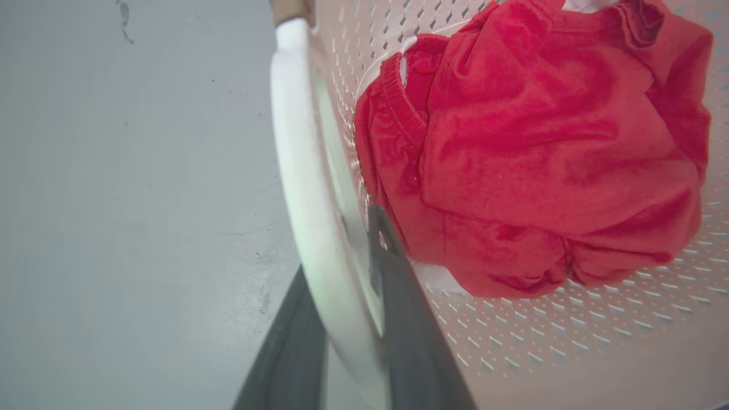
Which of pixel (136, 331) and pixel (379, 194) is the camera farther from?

pixel (136, 331)

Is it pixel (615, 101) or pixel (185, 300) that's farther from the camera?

pixel (185, 300)

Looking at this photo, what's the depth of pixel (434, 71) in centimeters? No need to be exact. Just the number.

22

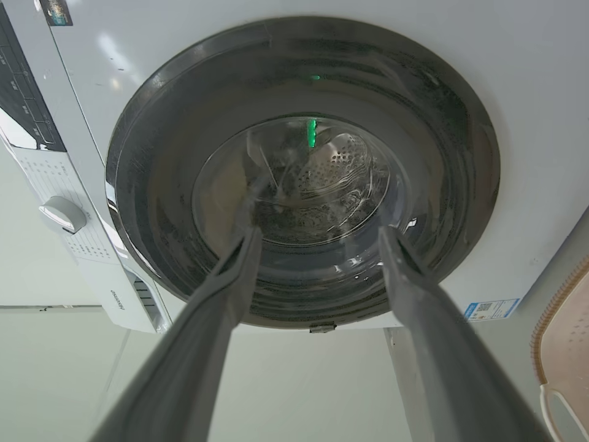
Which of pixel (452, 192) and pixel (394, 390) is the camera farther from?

pixel (394, 390)

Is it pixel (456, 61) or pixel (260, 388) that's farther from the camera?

pixel (260, 388)

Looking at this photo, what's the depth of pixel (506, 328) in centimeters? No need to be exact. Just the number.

67

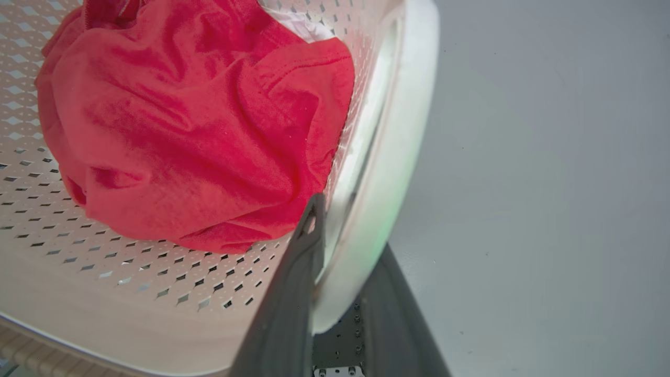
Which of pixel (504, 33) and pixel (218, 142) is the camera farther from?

pixel (504, 33)

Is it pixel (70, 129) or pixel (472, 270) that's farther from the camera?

pixel (472, 270)

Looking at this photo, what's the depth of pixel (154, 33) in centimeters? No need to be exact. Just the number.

20

